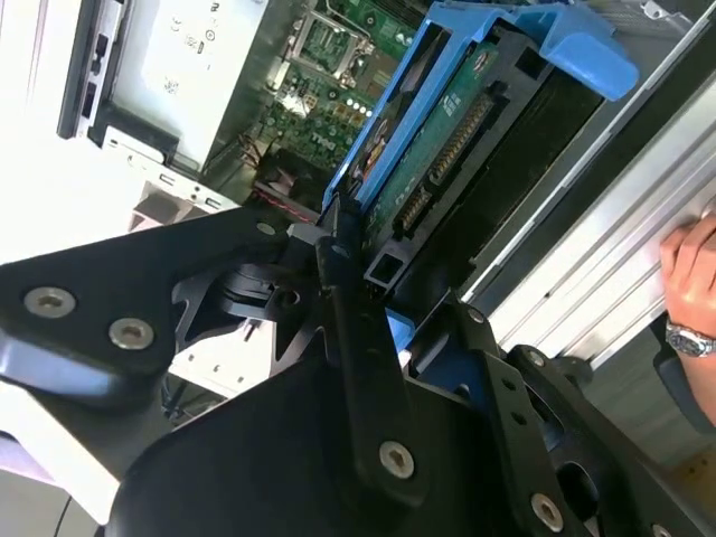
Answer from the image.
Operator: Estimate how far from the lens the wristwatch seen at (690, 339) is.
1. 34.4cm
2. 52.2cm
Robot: 2
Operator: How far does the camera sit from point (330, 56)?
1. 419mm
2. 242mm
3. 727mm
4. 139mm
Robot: 1
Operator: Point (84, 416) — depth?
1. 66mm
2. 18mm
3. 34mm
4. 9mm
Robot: 1
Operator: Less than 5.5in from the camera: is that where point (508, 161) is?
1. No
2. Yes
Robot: 2
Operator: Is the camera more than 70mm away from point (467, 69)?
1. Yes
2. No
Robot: 1
